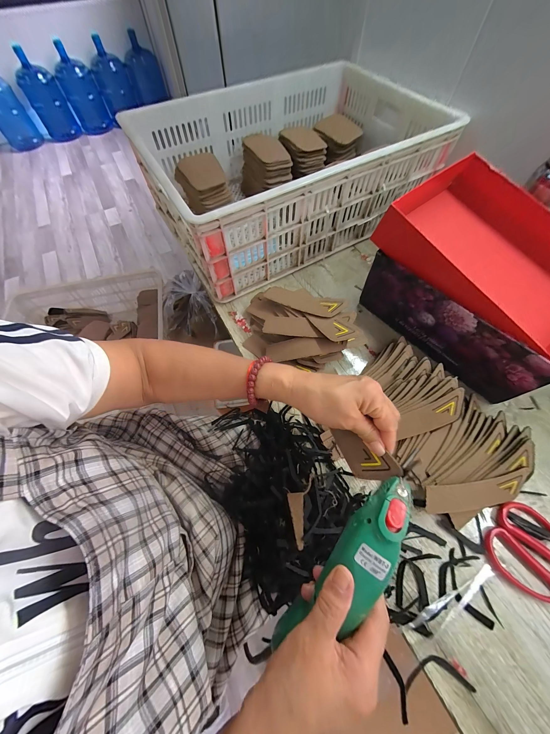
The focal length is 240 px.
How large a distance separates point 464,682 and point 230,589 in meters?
0.28

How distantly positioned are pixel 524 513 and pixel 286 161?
831 mm

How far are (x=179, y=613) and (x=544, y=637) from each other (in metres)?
0.42

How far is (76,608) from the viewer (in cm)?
14.9

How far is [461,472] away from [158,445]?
45.0 cm

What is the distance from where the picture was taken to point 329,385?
23.7 cm

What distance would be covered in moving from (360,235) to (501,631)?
2.328ft

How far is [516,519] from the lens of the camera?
0.34m

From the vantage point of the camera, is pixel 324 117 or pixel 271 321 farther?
pixel 324 117

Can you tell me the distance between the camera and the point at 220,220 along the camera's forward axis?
0.38 metres

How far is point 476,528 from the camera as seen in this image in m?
0.33

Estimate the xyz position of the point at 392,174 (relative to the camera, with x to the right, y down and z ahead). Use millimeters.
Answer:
(243, -399, 507)

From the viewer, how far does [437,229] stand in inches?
20.61

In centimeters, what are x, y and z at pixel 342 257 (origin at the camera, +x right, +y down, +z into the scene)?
(16.3, -26.5, 59.5)

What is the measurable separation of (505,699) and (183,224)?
790mm

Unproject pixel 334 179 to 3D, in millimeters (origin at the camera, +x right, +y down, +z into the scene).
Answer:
(105, -332, 434)

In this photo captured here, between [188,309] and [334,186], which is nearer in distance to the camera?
[334,186]

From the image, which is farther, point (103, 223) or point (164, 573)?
point (103, 223)

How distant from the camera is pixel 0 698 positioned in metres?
0.12

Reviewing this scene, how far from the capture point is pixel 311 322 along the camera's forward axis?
1.392 ft

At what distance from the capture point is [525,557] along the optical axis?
12.51 inches

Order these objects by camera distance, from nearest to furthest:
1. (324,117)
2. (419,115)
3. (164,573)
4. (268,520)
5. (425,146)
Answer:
(164,573) < (268,520) < (425,146) < (419,115) < (324,117)

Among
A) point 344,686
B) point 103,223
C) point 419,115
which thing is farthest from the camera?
point 103,223
